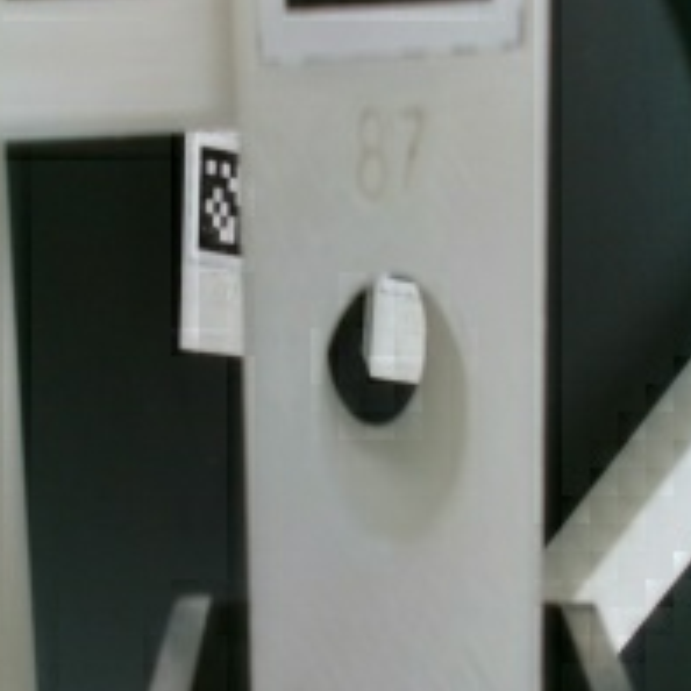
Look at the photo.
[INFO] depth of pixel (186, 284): 0.19 metres
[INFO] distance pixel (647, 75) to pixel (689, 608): 0.12 metres
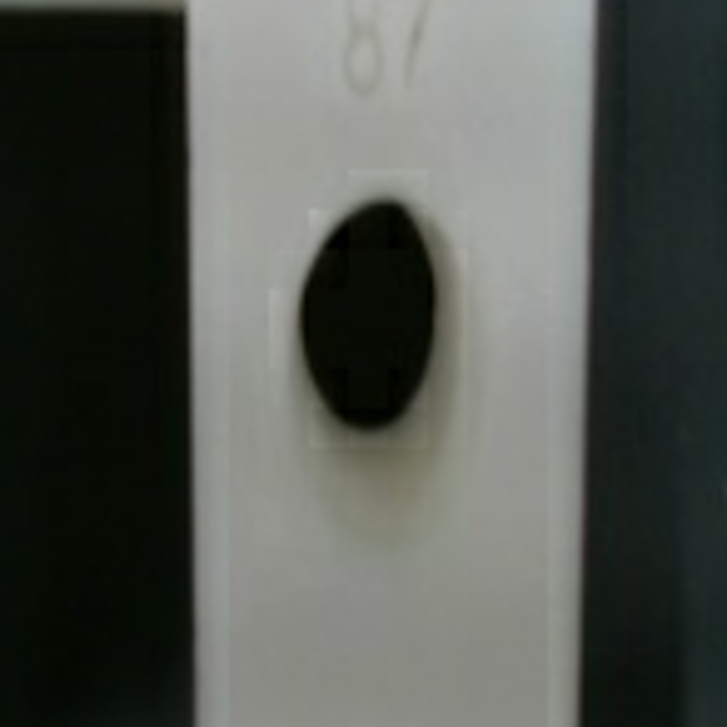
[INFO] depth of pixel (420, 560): 0.06 metres
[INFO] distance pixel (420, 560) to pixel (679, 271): 0.04 metres
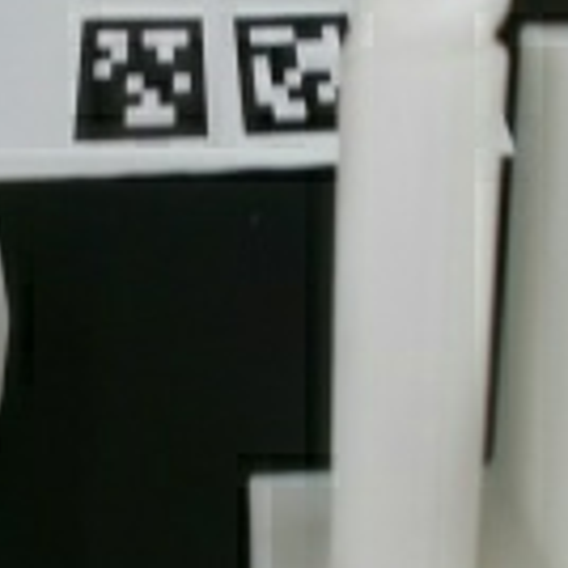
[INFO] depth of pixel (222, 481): 0.17 metres
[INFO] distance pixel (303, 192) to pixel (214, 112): 0.04 metres
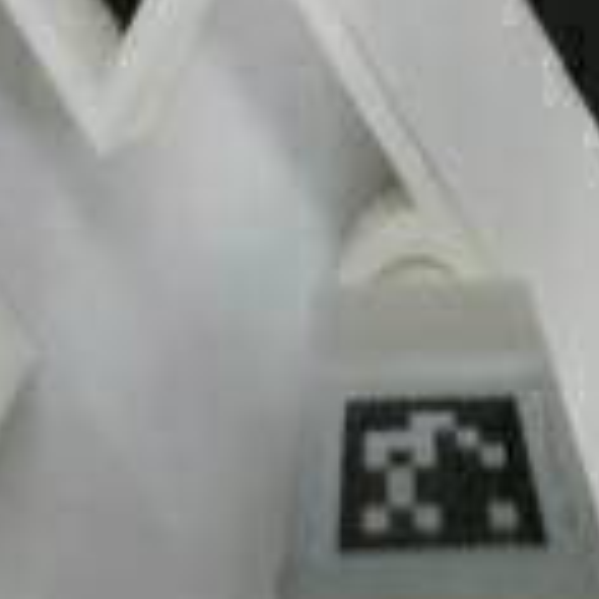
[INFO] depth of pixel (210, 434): 0.16 metres
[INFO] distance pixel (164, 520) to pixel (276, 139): 0.05 metres
